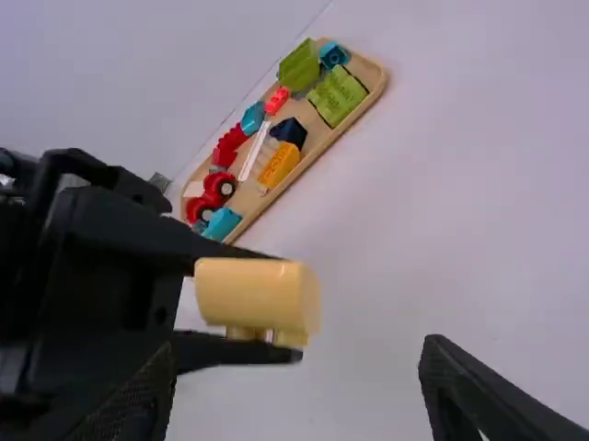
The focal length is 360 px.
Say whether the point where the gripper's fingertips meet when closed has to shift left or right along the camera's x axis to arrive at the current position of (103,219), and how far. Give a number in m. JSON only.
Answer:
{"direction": "left", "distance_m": 0.065}

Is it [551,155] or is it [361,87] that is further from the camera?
[361,87]

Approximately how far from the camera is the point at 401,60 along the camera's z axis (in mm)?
425

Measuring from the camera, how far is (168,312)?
0.542 feet

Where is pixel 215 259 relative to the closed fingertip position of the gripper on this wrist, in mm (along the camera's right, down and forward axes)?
(-25, -24, 17)

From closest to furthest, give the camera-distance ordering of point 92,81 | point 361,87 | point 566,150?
1. point 566,150
2. point 361,87
3. point 92,81

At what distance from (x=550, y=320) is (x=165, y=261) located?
8.00 inches

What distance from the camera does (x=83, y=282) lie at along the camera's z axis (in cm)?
12.6

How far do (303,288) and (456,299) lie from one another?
0.173 meters

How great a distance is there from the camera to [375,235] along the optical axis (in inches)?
12.45

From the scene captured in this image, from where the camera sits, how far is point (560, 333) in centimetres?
19.2

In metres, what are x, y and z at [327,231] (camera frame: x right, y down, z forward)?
(0.032, 0.006, 0.365)

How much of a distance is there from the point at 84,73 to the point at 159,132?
0.164m

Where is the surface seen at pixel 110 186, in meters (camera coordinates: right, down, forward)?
(-0.080, -0.016, 0.155)

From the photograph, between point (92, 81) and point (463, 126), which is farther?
point (92, 81)

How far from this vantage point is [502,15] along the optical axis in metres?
0.346

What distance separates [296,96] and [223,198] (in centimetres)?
19.2

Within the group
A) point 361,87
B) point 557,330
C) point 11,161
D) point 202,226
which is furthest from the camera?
point 202,226

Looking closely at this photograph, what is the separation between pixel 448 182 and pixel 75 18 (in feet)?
2.158

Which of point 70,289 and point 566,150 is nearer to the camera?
point 70,289

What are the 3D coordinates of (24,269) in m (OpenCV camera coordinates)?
(-0.092, 0.015, 0.121)

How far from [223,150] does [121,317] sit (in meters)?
0.509

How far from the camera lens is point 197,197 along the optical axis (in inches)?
24.20

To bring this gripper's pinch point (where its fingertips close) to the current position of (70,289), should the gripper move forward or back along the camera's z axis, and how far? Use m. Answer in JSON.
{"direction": "forward", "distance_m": 0.026}

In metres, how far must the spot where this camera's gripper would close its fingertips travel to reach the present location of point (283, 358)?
0.019

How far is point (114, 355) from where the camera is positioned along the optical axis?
109 mm

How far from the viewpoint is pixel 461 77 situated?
34.2 cm
